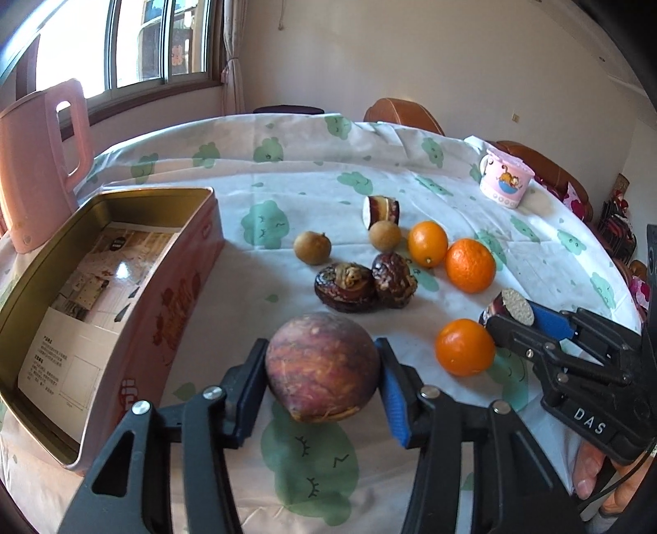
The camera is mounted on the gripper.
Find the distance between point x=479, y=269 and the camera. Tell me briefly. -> About 163 millimetres from the camera.
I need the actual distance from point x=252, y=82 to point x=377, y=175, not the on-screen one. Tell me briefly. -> Close to 2354 millimetres.
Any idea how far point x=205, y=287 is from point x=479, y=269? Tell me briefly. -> approx 200 millimetres
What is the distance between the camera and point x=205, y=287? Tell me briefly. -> Point x=205, y=287 sits about 161 millimetres away.
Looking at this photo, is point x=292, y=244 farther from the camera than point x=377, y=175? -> no
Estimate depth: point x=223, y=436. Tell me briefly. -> About 61 millimetres.
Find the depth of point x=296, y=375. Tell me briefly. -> Its depth is about 84 millimetres.
